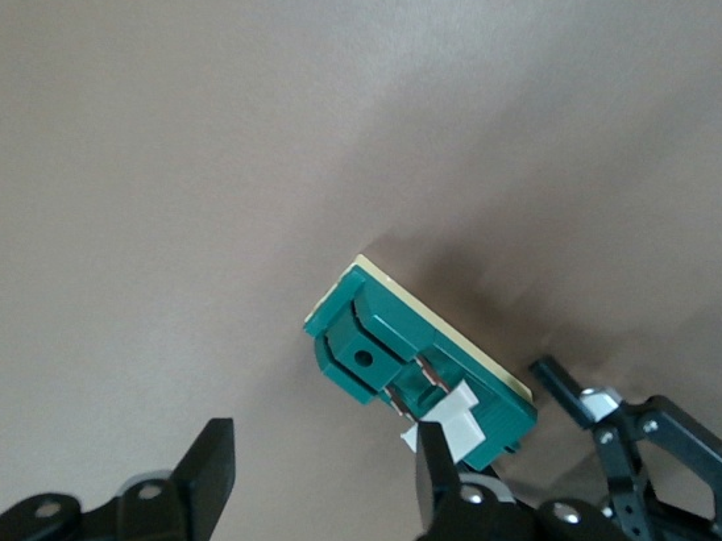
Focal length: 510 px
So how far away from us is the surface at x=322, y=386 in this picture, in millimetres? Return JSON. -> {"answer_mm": 295}
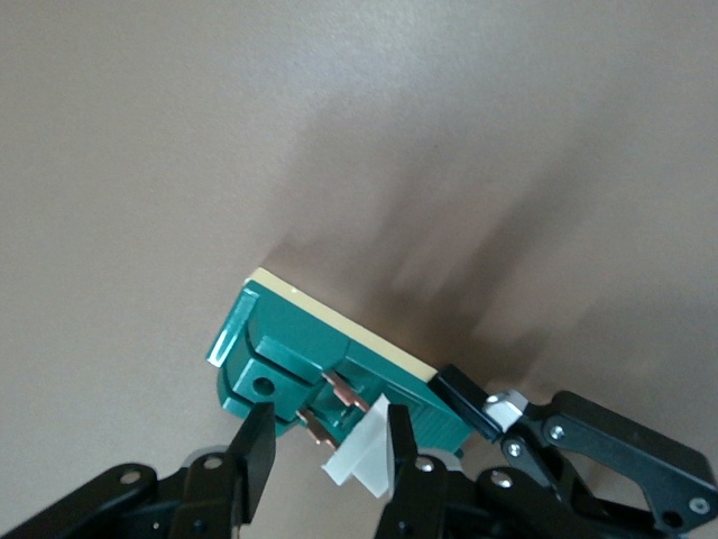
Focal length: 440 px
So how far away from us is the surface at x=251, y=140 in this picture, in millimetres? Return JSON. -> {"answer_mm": 186}
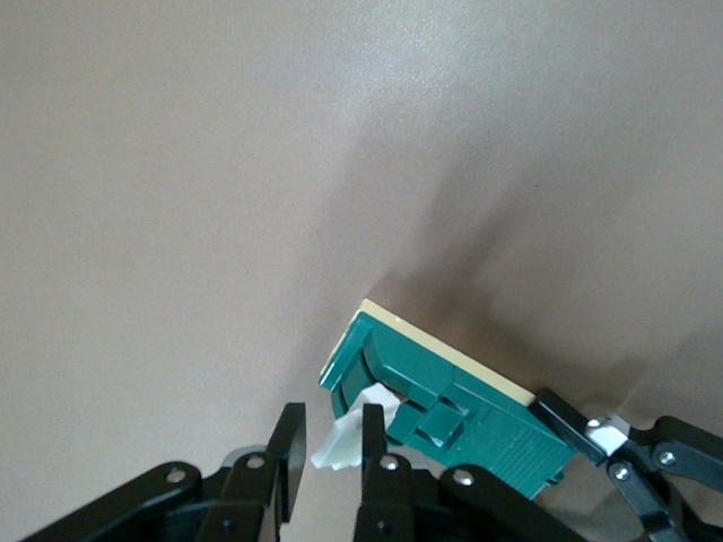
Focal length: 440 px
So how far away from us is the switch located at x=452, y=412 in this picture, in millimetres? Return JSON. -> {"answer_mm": 196}
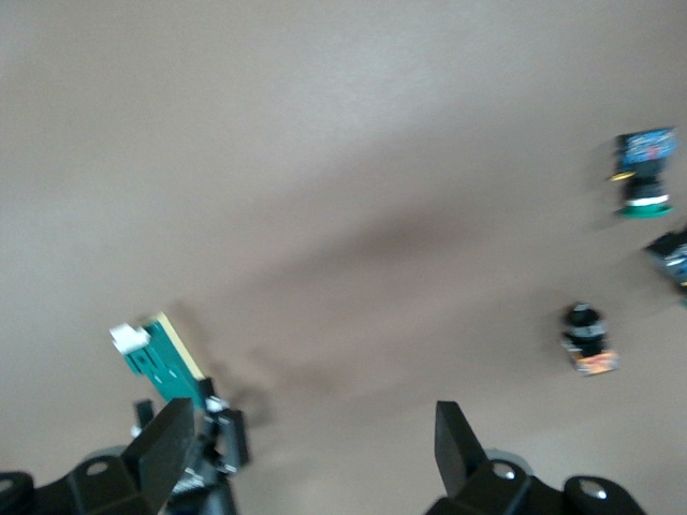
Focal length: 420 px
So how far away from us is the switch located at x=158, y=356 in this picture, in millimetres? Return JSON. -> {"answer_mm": 460}
